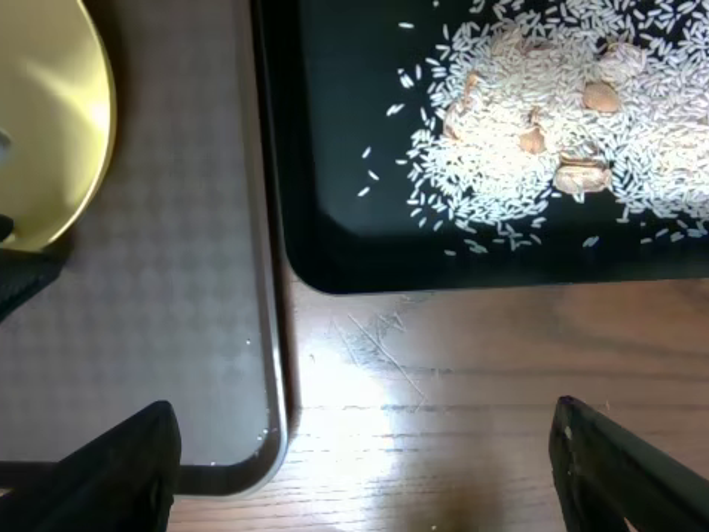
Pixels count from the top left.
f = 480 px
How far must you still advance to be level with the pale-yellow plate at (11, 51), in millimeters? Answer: 218
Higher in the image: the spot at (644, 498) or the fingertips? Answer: the fingertips
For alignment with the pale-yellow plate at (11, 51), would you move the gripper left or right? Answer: left
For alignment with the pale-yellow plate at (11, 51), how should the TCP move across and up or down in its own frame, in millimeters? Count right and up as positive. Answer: (-193, 69)
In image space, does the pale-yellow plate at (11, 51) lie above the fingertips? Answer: yes
